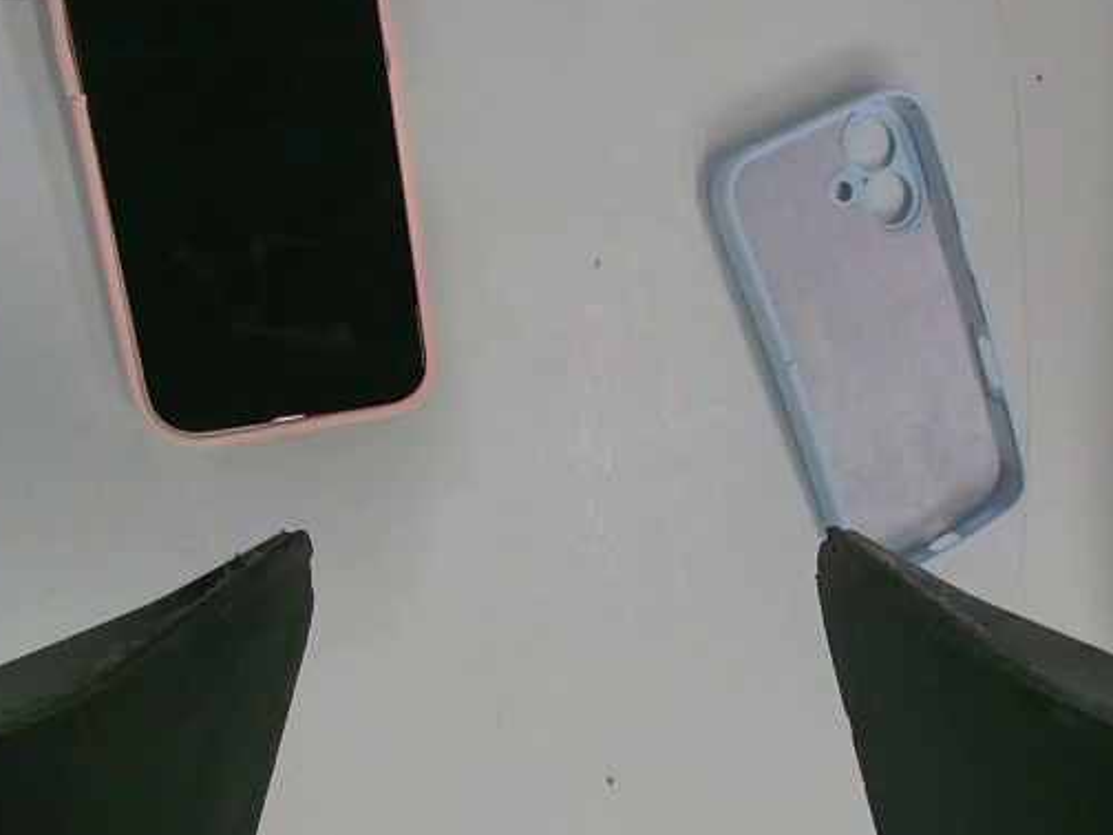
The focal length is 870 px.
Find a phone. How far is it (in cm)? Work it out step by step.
Position in the image: (226, 47)
Opposite edges: (86, 182), (404, 142)
Apparent size = sqrt((404 - 86)^2 + (182 - 142)^2) = 321 px
Actual size ≈ 7.4 cm
Depth = focal length * actual size / apparent size = 870 * 7.4 / 321 = 20.1 cm
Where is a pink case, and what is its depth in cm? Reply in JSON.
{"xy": [69, 60], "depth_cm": 19.2}
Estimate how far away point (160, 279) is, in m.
0.207
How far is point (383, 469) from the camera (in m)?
0.242
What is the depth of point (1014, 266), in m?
0.297
